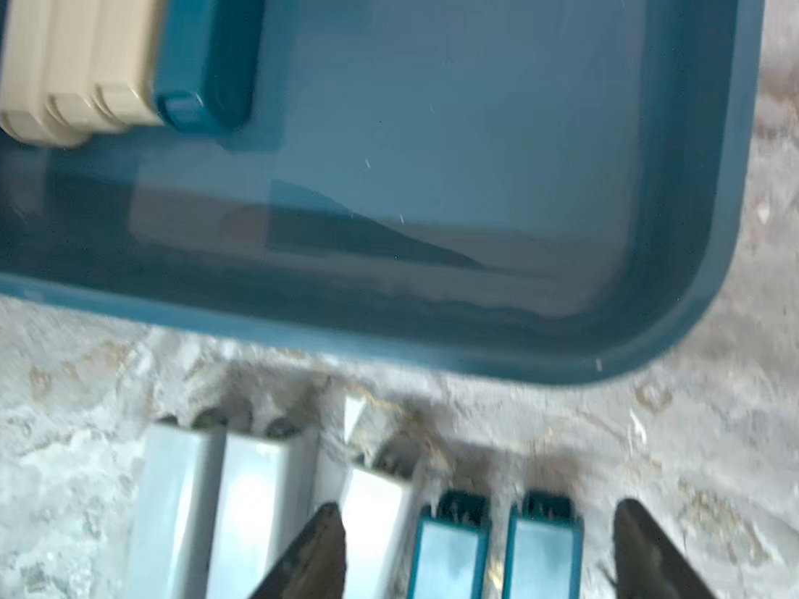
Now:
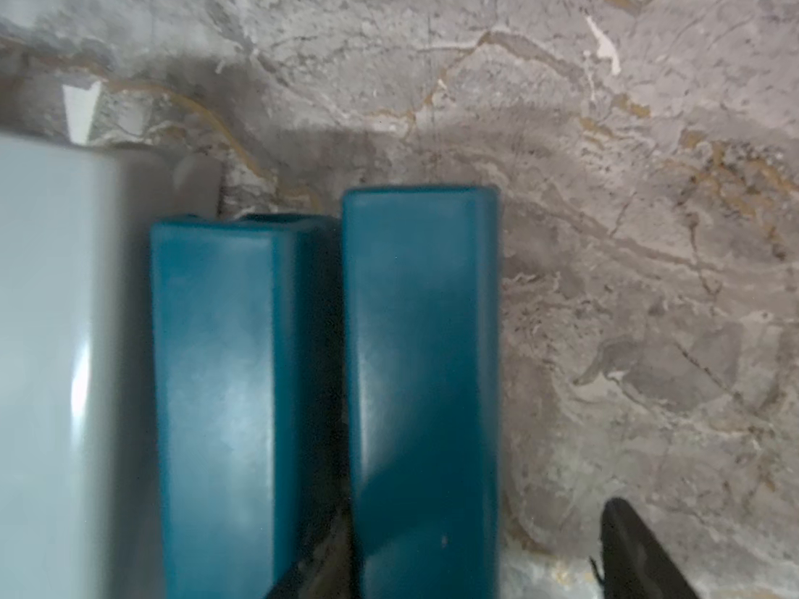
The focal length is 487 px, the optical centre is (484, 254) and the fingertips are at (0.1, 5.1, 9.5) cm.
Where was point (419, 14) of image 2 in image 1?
[542, 394]
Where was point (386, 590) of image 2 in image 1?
out of view
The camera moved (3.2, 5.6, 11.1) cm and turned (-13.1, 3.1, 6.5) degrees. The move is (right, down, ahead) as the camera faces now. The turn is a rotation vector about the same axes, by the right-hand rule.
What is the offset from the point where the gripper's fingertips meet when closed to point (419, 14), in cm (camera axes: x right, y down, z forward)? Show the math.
Same point in image 1: (542, 394)
Lens distortion: small, but non-square pixels can throw off triangulation
Depth ~ 11.0 cm
Right of the camera ~ -1.4 cm
Down from the camera ~ -5.1 cm
From the fingertips = (right, down, depth) - fingertips = (-1.4, -5.1, 11.0) - (0.1, 5.1, 9.5) = (-1.5, -10.2, 1.5) cm
If I closed now, would that point be between the fingertips? no
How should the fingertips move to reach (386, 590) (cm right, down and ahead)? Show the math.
Same point in image 1: out of view, so can't triangulate
Depth ~ 8.8 cm
Right of the camera ~ -1.8 cm
Down from the camera ~ 5.7 cm
From the fingertips = (right, down, depth) - fingertips = (-1.8, 5.7, 8.8) - (0.1, 5.1, 9.5) = (-1.9, 0.6, -0.7) cm
If I closed now, would that point be between the fingertips? yes
